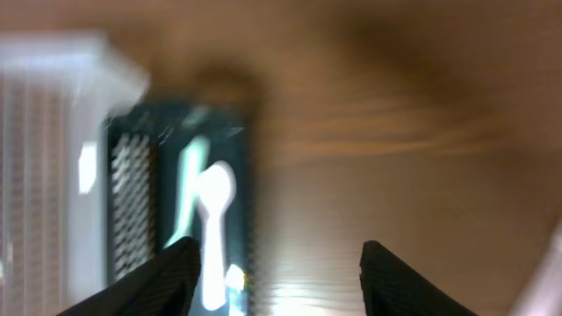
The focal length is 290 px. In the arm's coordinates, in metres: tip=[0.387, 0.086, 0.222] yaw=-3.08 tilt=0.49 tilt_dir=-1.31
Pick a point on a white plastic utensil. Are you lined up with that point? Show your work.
White plastic utensil: at (215, 181)
Spot straight below the gripper: (300, 198)
Offset right in the image ≈ -0.099 m
Offset up in the image ≈ 0.019 m
Image right, in the arm's axes = (cos(yaw), sin(yaw)) = (cos(-3.08), sin(-3.08)) = (-0.998, -0.062)
Image up, in the arm's axes = (-sin(yaw), cos(yaw)) = (0.062, -0.998)
Move = offset right × image right + offset up × image up = -0.099 × (-0.998, -0.062) + 0.019 × (0.062, -0.998) = (0.100, -0.013) m
Target = tip + move = (0.387, 0.086) + (0.100, -0.013) = (0.487, 0.073) m
Length of the move = √(0.100² + (-0.013)²) = 0.101 m
Lined up (within 0.02 m)? 0.101 ≥ 0.02, so no
